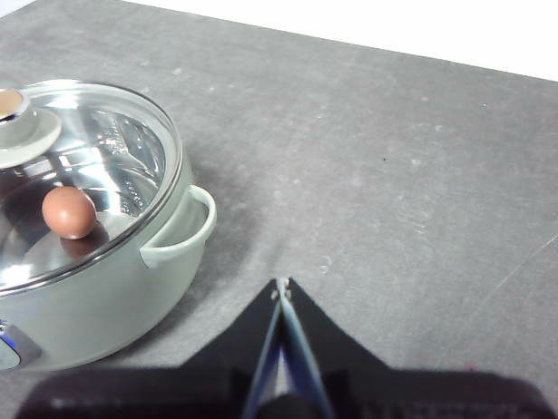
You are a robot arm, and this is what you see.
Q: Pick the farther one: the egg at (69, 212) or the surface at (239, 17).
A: The surface at (239, 17)
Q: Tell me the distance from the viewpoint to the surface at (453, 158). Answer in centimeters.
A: ~53.3 centimeters
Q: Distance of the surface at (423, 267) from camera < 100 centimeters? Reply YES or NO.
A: YES
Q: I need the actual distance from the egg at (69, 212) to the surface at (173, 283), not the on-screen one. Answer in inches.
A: ~4.4 inches
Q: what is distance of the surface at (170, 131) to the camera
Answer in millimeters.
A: ~364 millimeters
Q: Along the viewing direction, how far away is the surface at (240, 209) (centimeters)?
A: ~47.9 centimeters
